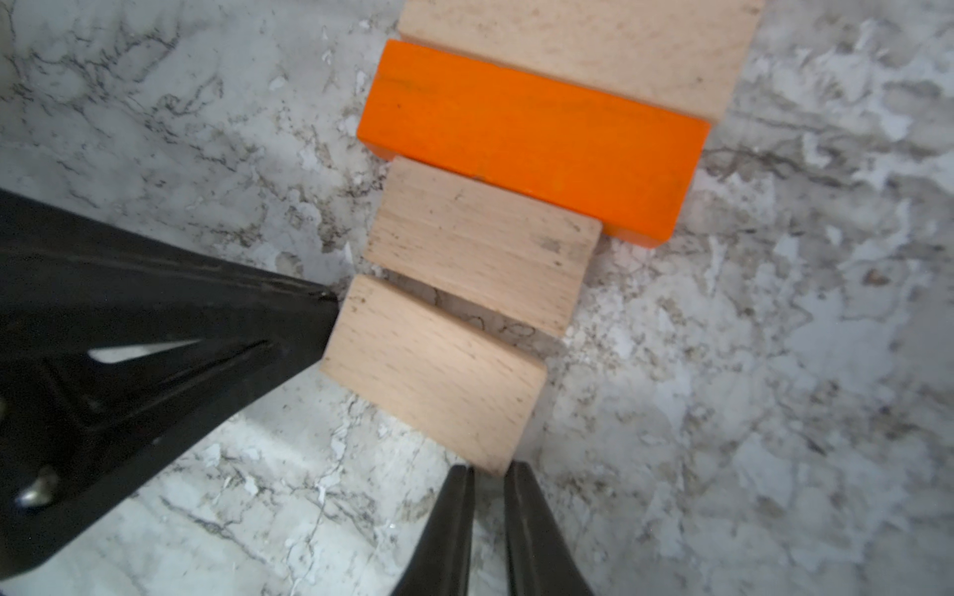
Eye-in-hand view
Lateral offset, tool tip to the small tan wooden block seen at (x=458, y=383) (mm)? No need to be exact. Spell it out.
left: five millimetres
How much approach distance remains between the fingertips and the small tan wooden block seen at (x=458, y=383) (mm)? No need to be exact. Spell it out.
six millimetres
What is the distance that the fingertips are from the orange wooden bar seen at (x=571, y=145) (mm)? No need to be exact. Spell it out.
eighty-nine millimetres
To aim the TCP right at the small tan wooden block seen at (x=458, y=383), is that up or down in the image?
up
